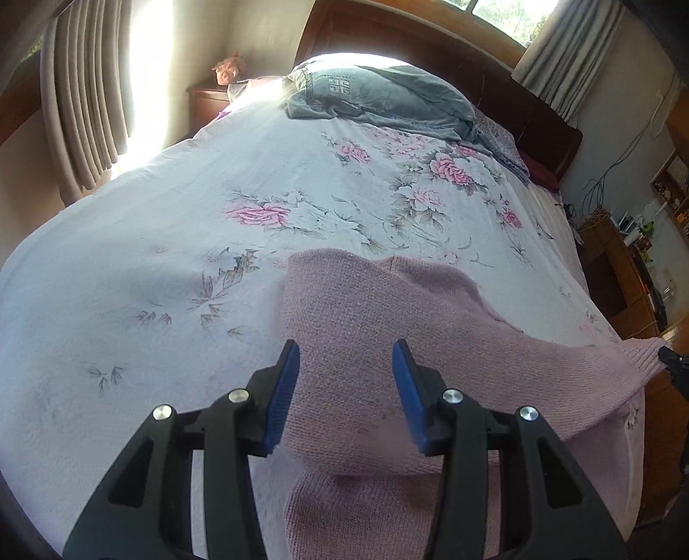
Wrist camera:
range to the floral bed near (172,241): 25.0cm
measured depth of pixel (338,154): 61.3cm
d(pixel (483,416), the floral bed near (172,241)): 31.4cm
pixel (243,298) vs pixel (311,449) depth delta: 9.8cm
3D distance between pixel (538,96) and pixel (243,298): 176.8cm
pixel (538,96) farther than pixel (483,416) by: 86.2cm
more remote of pixel (152,104) and pixel (221,298): pixel (152,104)
